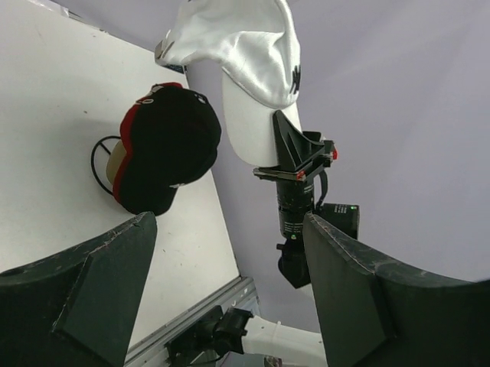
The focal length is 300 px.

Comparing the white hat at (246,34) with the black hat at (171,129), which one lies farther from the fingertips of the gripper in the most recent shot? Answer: The black hat
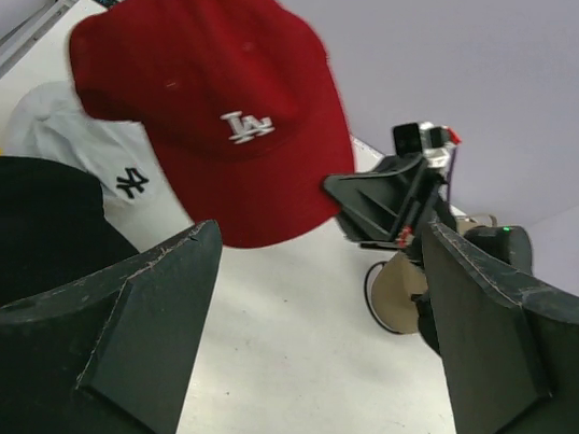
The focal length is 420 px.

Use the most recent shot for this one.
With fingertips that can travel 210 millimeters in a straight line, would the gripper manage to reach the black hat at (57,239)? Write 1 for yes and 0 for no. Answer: 0
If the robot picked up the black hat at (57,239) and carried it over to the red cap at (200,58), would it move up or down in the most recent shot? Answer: Up
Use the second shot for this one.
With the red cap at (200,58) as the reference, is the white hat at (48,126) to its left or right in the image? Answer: Left
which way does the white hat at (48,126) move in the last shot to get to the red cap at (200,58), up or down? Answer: Up
